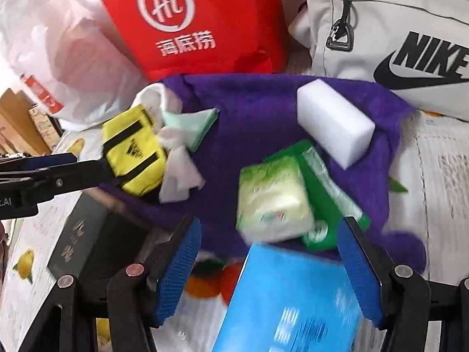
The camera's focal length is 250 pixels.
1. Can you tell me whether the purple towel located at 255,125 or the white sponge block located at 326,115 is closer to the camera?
Going with the white sponge block.
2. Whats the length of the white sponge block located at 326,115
Roughly 3.5 inches at its longest.
